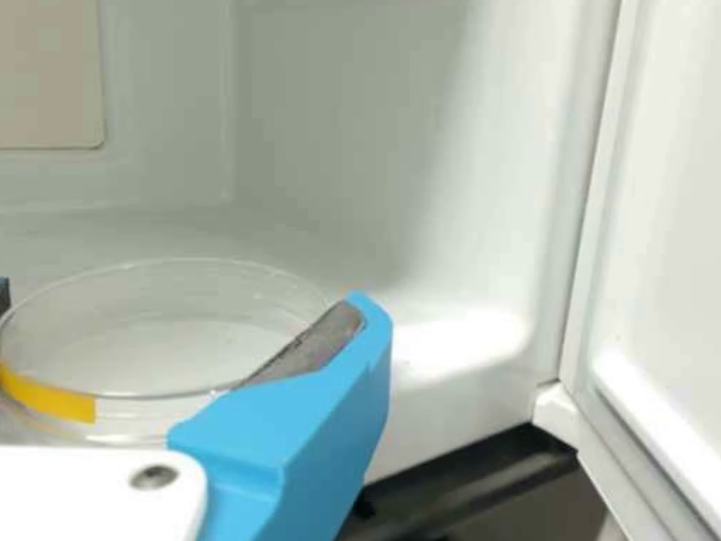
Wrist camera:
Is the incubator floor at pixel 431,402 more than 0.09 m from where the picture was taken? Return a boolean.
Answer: True
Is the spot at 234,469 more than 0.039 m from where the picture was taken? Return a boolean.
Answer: True
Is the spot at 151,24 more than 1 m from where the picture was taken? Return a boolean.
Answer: False
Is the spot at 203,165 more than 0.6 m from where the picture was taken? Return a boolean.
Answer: False
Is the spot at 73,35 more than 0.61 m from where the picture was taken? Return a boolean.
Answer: False
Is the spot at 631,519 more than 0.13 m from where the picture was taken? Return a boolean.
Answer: True
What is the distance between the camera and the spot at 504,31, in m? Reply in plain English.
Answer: Looks like 0.23 m.
